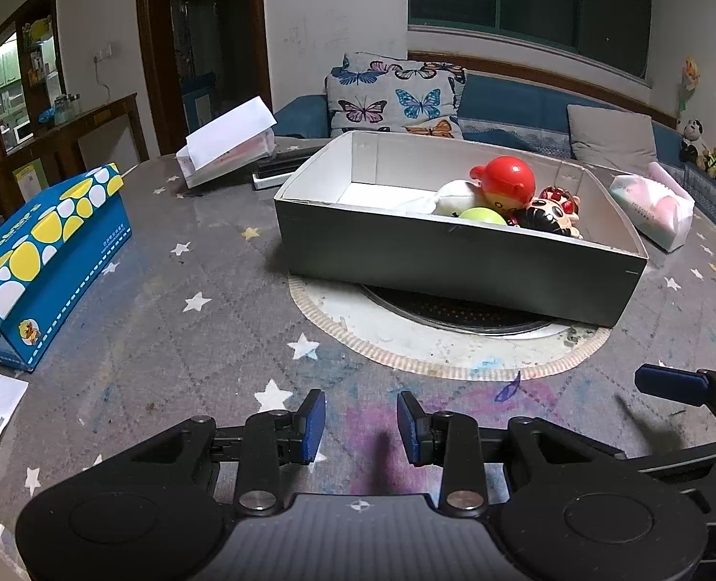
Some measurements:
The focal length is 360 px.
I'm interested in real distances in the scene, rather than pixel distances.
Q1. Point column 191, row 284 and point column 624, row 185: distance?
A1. 54.2 cm.

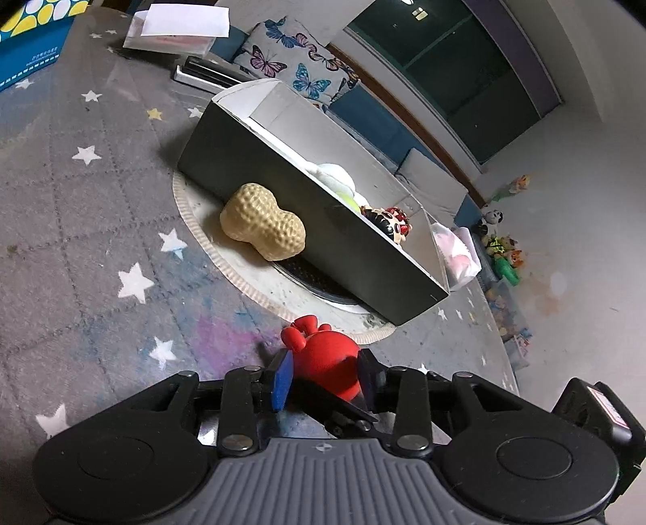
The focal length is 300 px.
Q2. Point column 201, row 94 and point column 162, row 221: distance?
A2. 25.3 cm.

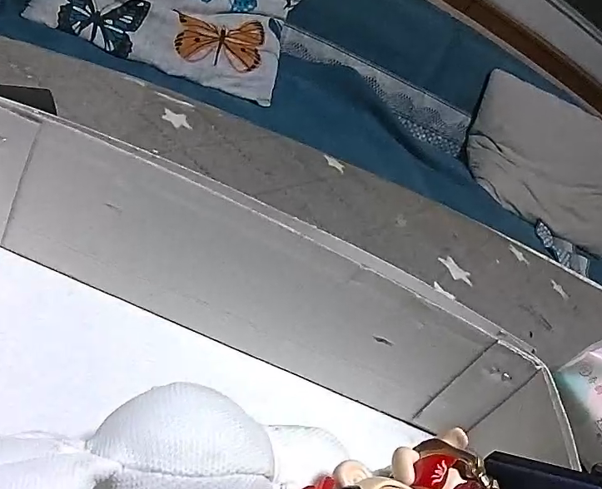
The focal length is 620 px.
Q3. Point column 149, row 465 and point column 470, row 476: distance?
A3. 11.4 cm.

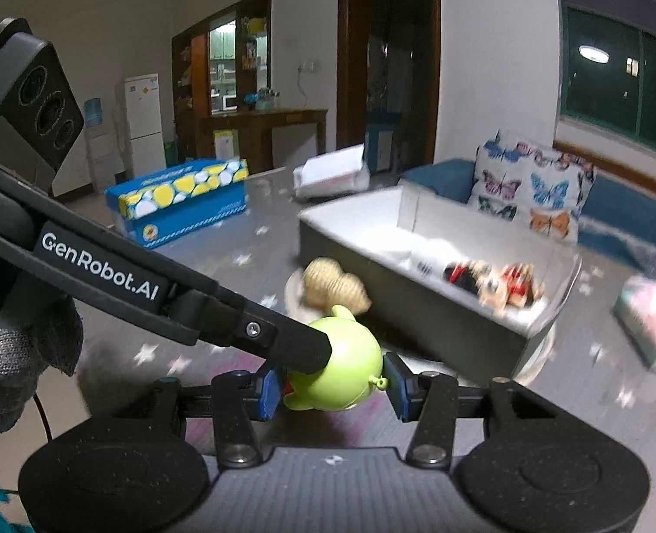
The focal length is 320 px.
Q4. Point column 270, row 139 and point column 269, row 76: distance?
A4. 66.6 cm.

